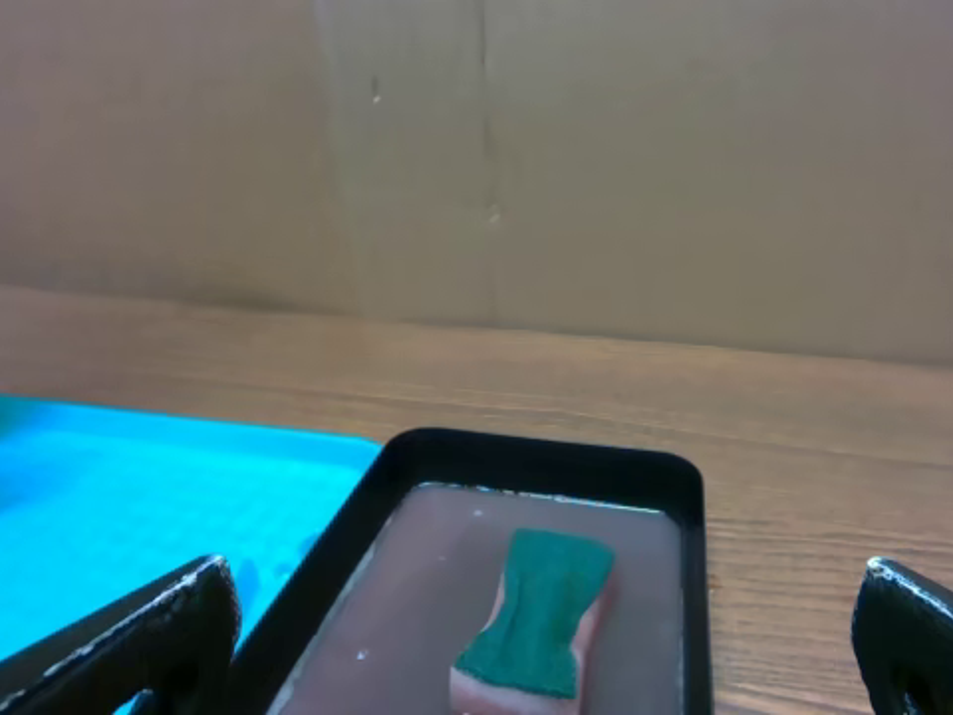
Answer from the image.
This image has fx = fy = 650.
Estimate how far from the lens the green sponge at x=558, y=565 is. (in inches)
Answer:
Approximately 12.3 inches.
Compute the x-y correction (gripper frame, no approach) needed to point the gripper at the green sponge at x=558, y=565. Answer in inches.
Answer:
Move 0.3 inches to the right and 5.9 inches down.
